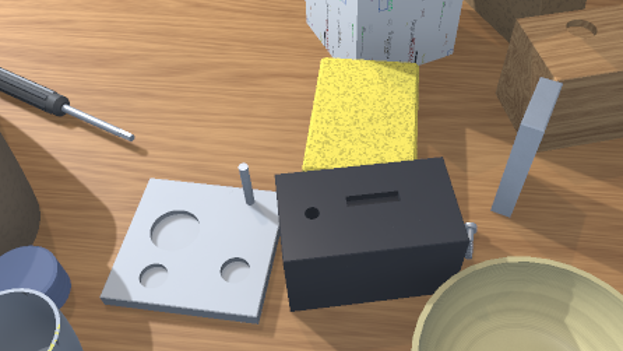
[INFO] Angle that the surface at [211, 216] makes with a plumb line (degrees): 90
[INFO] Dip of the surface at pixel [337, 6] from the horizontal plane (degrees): 90
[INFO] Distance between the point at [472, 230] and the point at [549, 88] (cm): 8.5
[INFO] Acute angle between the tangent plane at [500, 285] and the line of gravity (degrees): 35
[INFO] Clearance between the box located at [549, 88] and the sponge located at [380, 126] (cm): 4.6
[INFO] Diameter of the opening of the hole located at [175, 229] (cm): 2.8
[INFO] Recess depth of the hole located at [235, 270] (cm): 0.4
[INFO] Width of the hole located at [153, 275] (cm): 1.5
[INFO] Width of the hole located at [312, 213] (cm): 0.7
